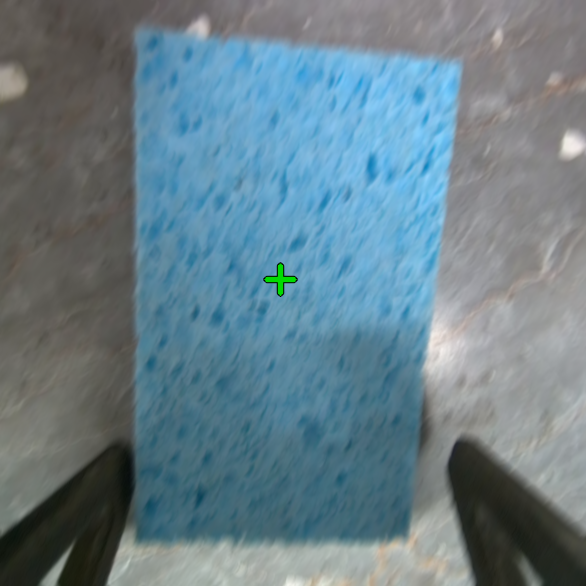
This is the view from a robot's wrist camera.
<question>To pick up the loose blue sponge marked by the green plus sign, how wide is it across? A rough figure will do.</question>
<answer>about 3 inches</answer>
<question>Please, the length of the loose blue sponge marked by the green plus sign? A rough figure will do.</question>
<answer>about 5 inches</answer>
